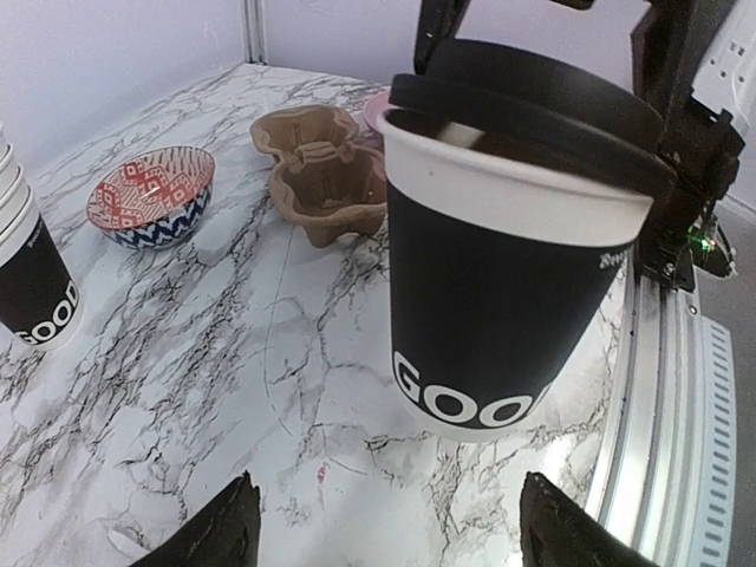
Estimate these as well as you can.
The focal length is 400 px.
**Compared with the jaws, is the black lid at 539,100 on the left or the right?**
For the black lid at 539,100, it's right.

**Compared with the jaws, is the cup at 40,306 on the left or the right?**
For the cup at 40,306, it's left.

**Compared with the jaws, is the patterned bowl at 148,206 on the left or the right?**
For the patterned bowl at 148,206, it's left.

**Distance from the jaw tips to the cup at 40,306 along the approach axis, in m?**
0.122 meters along the approach axis.

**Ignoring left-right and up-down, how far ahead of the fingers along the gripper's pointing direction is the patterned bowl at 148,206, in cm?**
Around 26.7 centimeters to go.

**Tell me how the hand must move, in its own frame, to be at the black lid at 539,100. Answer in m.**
It's 0.031 meters right, 0.093 meters up and 0.019 meters forward.

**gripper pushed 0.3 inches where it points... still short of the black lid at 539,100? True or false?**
true

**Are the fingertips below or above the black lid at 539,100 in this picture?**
The fingertips appear below the black lid at 539,100 in the picture.

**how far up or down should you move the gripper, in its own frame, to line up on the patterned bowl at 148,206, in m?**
Move the gripper 0.025 meters up.

